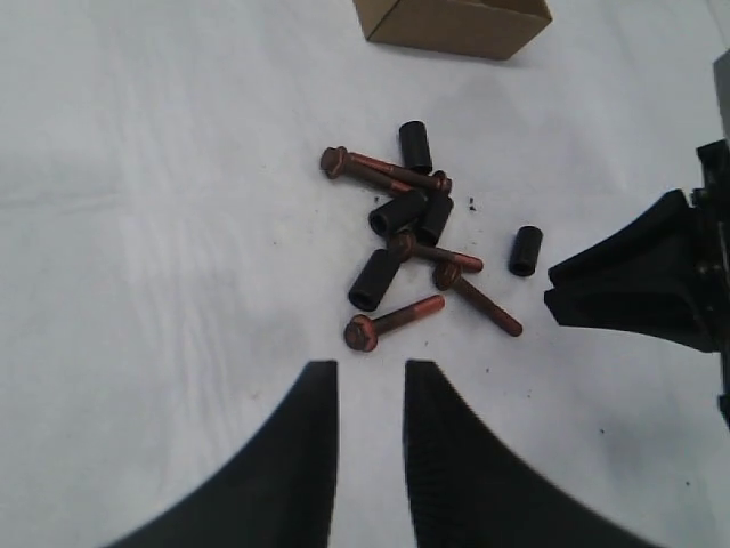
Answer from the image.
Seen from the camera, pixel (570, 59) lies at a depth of 21.4 in.
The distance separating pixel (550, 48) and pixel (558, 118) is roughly 3.2 in.
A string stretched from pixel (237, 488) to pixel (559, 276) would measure 9.4 in.
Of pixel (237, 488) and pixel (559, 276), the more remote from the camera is pixel (559, 276).
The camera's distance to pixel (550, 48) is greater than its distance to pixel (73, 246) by 11.2 in.
